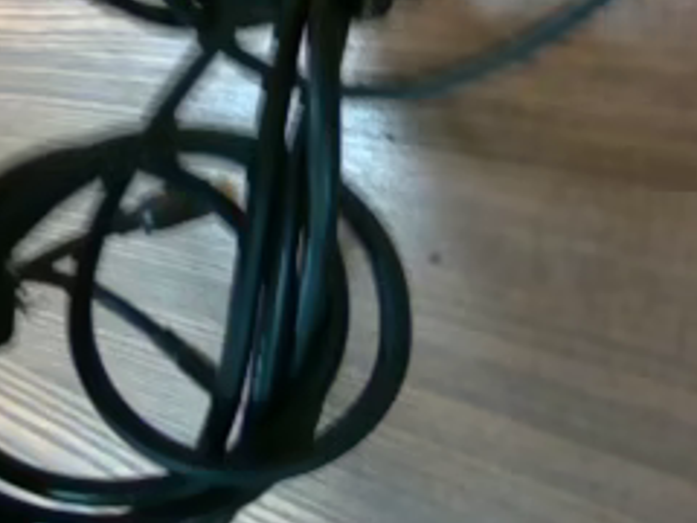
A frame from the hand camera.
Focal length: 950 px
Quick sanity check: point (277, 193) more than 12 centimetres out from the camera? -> Yes
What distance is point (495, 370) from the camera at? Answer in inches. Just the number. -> 10.2
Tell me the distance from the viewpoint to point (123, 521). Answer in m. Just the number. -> 0.166
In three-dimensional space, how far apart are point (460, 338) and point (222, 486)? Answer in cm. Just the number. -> 10.9
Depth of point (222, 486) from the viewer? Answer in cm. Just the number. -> 17.0
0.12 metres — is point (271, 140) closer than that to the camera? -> No
